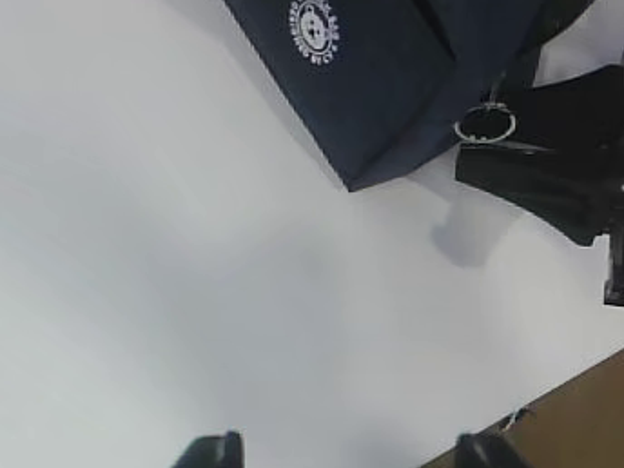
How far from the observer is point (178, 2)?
511mm

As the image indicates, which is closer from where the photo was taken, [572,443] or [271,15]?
[271,15]

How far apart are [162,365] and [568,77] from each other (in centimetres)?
29.0

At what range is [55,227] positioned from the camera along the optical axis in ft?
1.517

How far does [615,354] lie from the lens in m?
0.488

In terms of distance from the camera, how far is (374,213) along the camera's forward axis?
0.489 meters

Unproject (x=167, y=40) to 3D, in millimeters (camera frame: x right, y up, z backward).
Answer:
(-80, 107, -503)

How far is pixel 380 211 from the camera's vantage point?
0.490 meters

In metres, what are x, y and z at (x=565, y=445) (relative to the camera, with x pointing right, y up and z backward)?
(0.355, -0.297, -1.238)

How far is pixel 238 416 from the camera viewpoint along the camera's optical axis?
446 mm

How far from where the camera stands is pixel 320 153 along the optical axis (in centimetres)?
49.6

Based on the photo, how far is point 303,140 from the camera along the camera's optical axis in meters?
0.496

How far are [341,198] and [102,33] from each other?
0.160 metres

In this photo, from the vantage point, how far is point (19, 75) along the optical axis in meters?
0.485

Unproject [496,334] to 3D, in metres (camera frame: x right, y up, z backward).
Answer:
(0.099, -0.054, -0.478)

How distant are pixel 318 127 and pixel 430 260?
94 mm

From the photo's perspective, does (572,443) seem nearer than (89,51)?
No

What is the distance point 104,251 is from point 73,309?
0.034 meters

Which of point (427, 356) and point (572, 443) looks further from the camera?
point (572, 443)

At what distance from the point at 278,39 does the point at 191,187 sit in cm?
9.0

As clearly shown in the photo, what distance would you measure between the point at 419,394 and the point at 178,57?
0.744 feet
